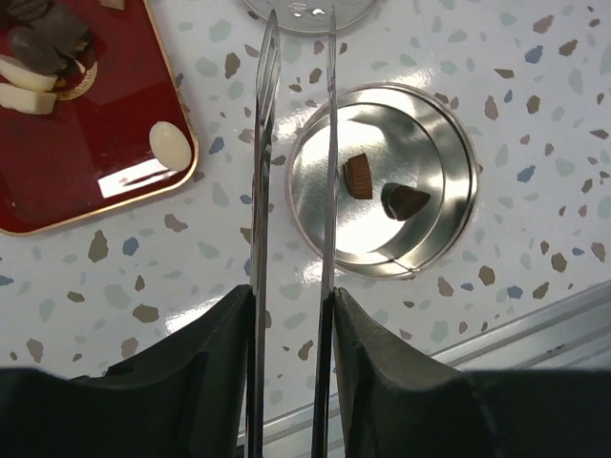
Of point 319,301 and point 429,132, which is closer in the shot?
point 429,132

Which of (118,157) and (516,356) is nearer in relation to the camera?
(118,157)

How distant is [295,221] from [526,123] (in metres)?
0.221

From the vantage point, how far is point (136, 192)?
11.68 inches

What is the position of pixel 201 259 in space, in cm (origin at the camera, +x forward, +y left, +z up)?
(31.0, 9.1, -2.2)

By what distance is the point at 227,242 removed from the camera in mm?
311

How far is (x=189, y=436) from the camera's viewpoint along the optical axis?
0.067 meters

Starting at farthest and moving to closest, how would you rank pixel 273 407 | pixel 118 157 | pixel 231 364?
pixel 273 407, pixel 118 157, pixel 231 364

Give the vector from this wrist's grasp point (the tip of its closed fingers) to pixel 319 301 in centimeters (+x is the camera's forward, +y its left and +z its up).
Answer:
(17.5, -1.5, -3.6)

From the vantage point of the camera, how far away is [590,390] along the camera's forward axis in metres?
0.032

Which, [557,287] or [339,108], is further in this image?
[557,287]

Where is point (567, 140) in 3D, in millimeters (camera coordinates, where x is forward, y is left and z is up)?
(330, -229, 82)

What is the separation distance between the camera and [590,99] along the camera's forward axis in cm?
32.8

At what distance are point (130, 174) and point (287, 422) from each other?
25.1 cm

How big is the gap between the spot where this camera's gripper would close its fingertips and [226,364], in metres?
0.054

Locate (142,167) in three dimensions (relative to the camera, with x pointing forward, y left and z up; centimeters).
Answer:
(29.6, 13.5, 5.2)

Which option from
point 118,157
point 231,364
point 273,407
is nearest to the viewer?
point 231,364

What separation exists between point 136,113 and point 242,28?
0.357ft

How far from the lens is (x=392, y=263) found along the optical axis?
0.310 metres

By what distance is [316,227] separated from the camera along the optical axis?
309 millimetres

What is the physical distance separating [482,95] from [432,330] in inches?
8.30

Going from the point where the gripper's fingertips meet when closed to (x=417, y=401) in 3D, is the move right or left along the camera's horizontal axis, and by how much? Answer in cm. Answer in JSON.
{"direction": "right", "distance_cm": 2.0}

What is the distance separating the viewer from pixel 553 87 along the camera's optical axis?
1.062 ft

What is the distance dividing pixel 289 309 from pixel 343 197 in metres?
0.107

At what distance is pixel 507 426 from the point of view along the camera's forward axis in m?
0.030

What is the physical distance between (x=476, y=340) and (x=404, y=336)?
6.9cm

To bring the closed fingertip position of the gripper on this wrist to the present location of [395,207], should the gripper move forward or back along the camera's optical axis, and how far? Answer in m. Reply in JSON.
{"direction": "forward", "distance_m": 0.152}
